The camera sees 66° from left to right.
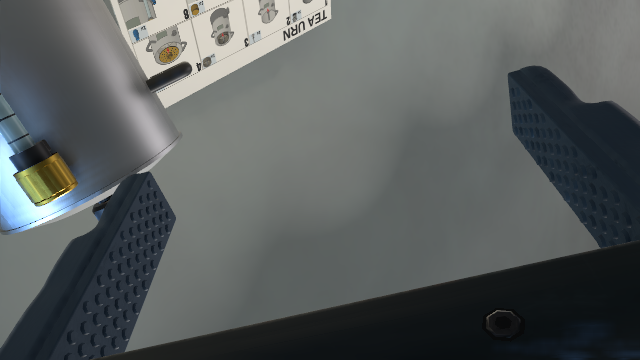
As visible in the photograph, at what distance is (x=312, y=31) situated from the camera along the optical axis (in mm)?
1029

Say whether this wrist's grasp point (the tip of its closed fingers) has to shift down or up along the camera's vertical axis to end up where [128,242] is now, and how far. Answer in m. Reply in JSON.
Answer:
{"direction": "down", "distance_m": 0.026}

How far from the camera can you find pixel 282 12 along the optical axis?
86.9 centimetres

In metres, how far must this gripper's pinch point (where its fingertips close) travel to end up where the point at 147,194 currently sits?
0.057

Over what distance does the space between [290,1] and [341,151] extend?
13.60 inches

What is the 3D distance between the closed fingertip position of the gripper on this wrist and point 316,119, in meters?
0.895

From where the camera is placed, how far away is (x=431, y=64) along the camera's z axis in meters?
1.264

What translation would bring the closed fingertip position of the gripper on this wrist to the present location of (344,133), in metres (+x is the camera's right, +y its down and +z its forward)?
(0.052, -0.094, 0.935)

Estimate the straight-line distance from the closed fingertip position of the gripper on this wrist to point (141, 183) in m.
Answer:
0.058

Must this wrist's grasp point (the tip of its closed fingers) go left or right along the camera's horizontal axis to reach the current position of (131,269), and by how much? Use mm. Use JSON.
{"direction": "left", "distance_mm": 53}

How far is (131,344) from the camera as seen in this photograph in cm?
81.2

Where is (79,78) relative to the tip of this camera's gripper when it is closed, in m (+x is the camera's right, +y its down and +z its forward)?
(-0.181, -0.066, 0.212)

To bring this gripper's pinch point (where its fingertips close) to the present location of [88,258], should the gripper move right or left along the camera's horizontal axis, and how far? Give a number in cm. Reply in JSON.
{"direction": "left", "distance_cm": 5.9}

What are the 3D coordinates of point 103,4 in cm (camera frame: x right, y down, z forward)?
(-18.1, -14.7, 41.1)

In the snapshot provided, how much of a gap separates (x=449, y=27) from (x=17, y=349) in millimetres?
1347

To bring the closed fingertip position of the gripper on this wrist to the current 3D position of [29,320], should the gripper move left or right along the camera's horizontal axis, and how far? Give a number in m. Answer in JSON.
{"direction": "left", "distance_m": 0.065}

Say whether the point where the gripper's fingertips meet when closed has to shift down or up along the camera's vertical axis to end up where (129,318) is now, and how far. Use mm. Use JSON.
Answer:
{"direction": "down", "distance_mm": 44}

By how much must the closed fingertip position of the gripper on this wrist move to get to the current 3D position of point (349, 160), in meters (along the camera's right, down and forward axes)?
(0.064, -0.035, 0.945)

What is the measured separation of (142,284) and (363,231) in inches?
39.71

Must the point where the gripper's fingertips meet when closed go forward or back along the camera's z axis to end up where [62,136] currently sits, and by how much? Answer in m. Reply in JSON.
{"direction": "forward", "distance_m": 0.206}
